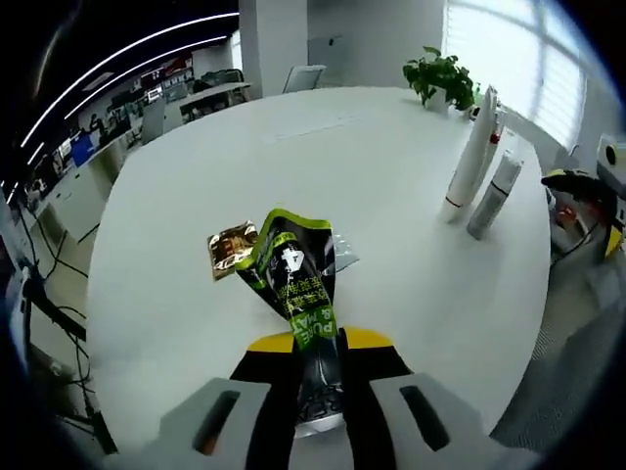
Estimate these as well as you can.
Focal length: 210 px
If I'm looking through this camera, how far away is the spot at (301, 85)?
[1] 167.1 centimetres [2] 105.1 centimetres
2

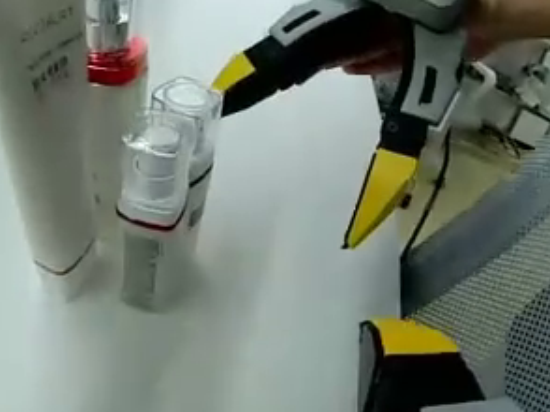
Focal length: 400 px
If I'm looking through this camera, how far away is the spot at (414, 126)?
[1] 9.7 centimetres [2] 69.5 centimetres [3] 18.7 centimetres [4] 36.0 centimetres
3

